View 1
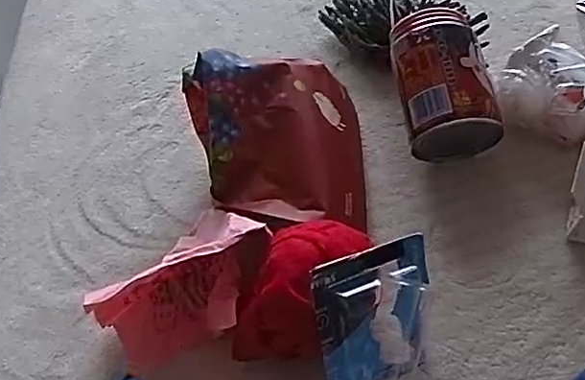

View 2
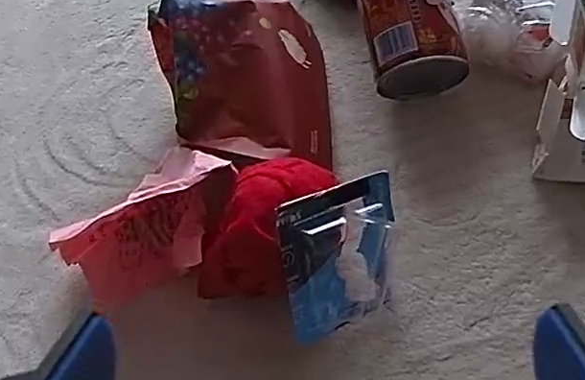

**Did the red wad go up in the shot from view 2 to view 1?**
No

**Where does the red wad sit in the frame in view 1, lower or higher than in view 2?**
Lower

